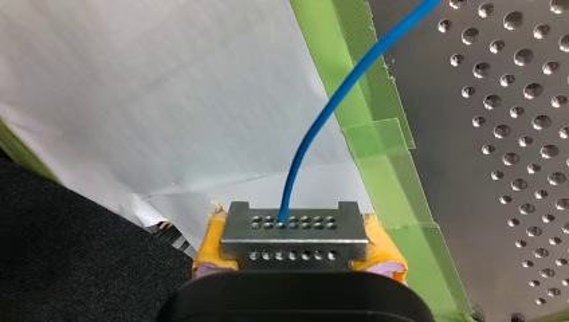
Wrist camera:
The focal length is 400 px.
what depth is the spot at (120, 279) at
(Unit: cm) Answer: 44.9 cm from the camera.
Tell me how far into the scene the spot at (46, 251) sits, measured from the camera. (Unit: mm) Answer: It's roughly 431 mm from the lens.
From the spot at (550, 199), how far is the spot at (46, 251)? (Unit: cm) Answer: roughly 46.1 cm
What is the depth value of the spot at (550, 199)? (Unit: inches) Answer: Roughly 9.8 in from the viewpoint.
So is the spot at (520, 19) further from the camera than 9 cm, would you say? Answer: yes
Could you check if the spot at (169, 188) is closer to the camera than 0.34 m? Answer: no
